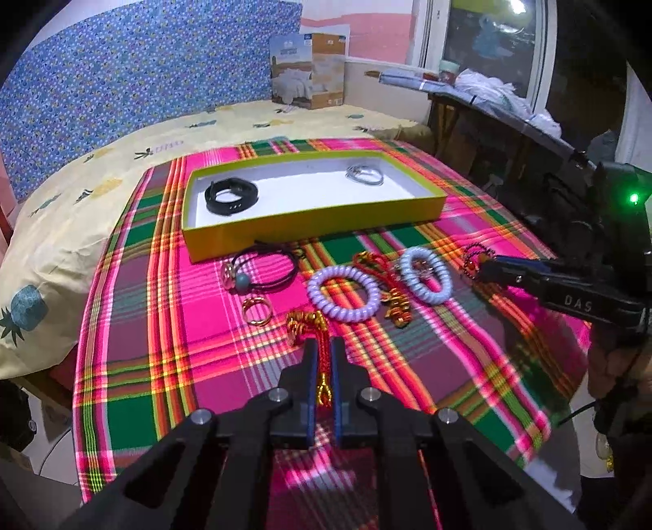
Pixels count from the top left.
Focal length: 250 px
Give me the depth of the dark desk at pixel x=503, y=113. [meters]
0.405 meters
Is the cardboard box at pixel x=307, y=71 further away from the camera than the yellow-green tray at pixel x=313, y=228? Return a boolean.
true
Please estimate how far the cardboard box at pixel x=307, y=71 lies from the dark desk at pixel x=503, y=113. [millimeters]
1143 millimeters
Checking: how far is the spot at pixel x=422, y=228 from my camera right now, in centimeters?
26.1 centimeters
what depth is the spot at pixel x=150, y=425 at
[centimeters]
10.1 centimeters
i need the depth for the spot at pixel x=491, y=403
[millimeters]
125 millimeters
